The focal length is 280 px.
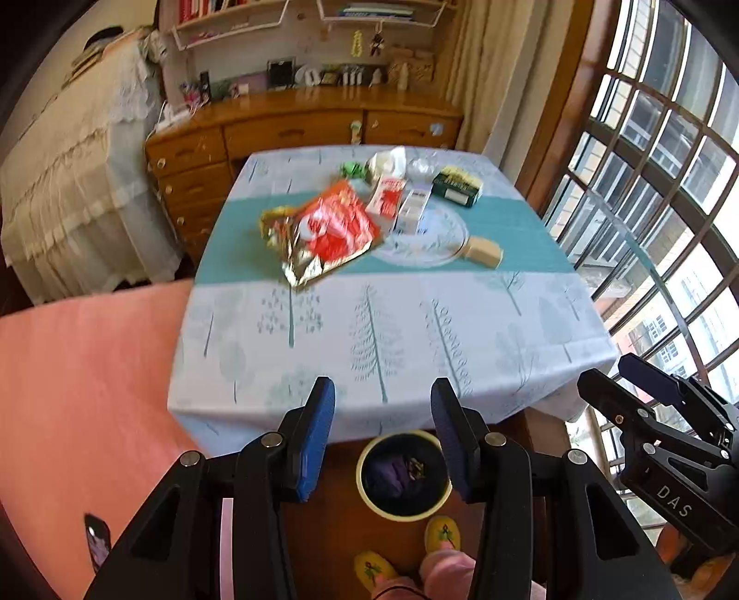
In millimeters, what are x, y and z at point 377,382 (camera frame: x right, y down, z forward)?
(-6, 75, 319)

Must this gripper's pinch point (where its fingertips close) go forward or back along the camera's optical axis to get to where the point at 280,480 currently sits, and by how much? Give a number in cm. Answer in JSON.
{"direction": "back", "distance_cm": 6.3}

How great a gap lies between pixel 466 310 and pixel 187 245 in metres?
1.348

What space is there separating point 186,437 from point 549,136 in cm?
116.0

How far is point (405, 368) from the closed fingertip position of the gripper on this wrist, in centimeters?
20.5

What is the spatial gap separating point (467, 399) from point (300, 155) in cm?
67.5

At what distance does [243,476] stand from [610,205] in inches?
35.76

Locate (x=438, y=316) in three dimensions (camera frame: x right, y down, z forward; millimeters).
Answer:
(74, 0, 377)

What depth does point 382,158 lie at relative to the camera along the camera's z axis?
0.504 m

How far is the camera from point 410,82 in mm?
970

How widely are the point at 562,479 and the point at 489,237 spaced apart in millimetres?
491

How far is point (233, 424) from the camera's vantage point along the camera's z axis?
300 mm

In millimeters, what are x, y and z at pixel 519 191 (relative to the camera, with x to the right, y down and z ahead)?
(476, -436, 838)

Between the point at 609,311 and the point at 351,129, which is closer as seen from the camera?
the point at 351,129

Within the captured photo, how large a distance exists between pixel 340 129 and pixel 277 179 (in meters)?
0.450

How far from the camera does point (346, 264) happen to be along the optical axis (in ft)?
1.368

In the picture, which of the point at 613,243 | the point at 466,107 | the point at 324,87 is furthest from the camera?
the point at 613,243

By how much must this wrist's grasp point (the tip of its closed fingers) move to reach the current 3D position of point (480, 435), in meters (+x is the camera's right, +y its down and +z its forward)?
(0.031, 0.003, -0.049)

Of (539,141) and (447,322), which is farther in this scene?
(539,141)

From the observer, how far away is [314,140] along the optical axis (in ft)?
2.782

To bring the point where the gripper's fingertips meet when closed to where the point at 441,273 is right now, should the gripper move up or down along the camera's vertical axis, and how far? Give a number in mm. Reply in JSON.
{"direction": "up", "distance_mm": 101}

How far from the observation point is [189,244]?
44.00 inches

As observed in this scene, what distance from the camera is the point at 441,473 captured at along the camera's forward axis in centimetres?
68.4

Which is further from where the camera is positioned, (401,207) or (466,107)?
(466,107)

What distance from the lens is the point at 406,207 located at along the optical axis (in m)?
0.452

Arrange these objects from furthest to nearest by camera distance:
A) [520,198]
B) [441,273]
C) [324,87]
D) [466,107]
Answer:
[324,87], [466,107], [520,198], [441,273]

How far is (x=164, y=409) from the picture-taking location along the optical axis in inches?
15.00
